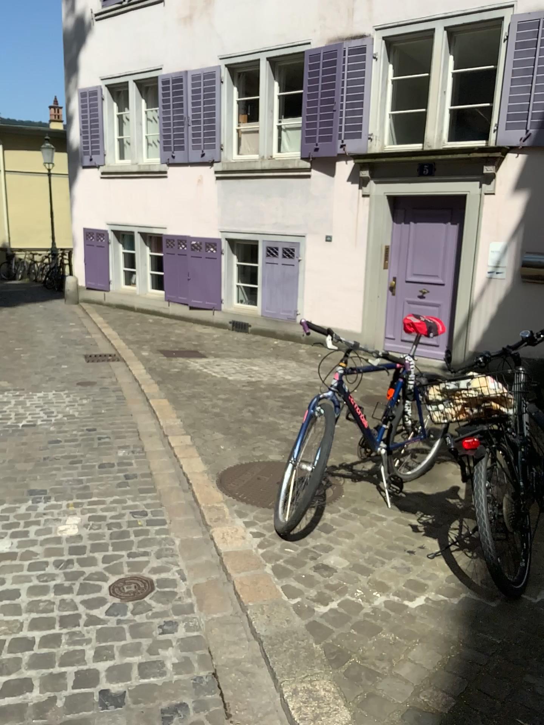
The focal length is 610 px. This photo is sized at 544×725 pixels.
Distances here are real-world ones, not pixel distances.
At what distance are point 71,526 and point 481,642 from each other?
1.90 m

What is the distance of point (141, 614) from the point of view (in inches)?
89.0

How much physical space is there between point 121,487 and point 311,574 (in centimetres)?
139

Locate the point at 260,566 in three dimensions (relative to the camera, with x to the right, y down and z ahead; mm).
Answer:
(-53, 873, 2566)

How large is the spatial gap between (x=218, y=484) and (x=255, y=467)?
13.2 inches

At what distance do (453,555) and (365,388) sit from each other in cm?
91

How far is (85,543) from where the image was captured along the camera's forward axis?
2768 millimetres

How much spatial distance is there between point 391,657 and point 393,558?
2.32ft

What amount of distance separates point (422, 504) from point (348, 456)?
2.22 feet

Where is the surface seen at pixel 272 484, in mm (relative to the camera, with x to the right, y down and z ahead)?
(-7, 708, 3463)

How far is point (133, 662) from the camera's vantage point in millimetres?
2004

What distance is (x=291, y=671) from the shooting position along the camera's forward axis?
1.95 m

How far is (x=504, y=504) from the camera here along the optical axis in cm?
248

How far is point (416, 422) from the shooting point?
10.9 feet

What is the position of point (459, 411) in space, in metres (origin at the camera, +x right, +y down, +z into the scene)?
(0.77, 0.21, 2.50)

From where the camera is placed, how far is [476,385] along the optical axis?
2.55 meters

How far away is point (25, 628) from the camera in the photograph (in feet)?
7.08

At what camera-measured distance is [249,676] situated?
1.97 metres
